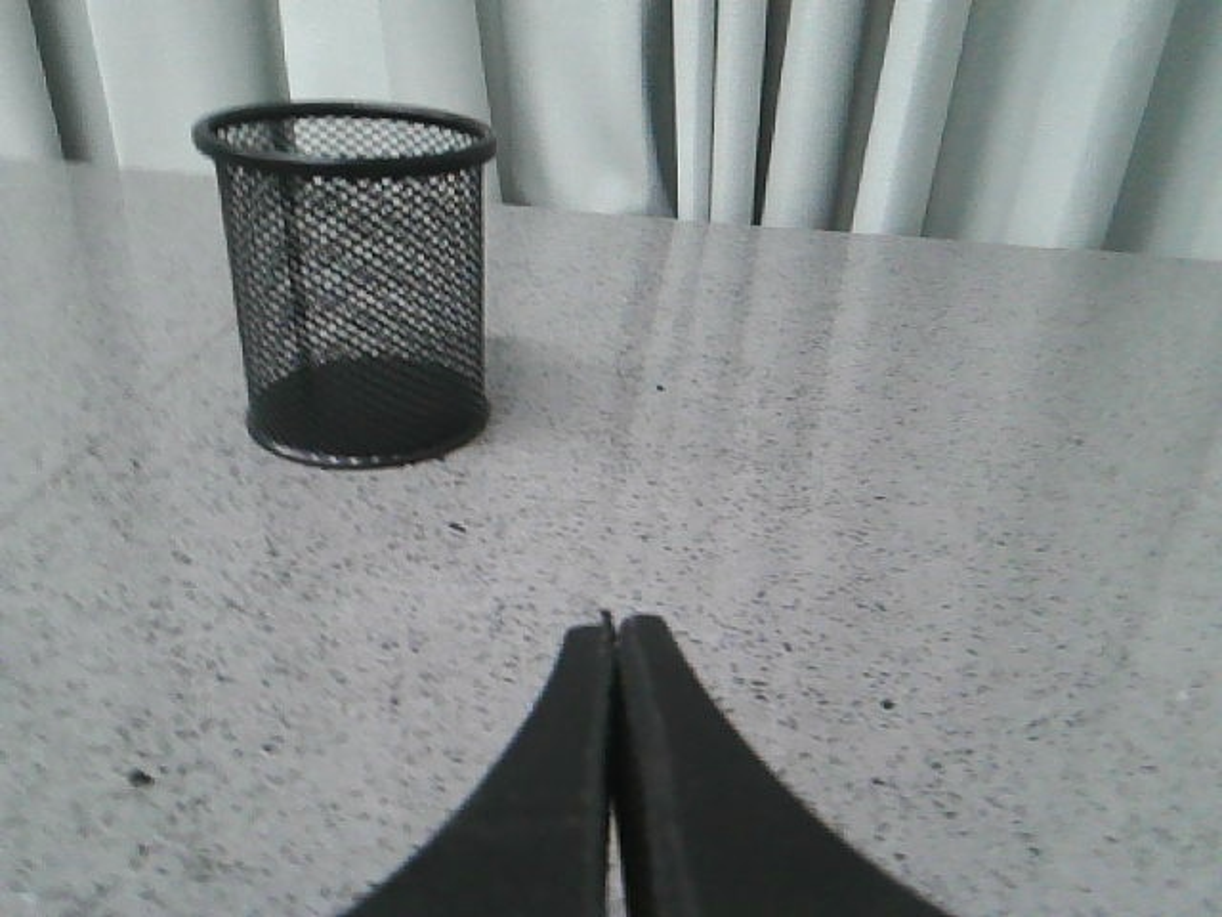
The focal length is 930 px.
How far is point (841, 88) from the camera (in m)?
0.565
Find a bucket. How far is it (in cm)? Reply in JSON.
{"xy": [356, 283], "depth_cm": 26.8}
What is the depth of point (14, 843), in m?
0.172
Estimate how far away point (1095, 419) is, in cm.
36.1
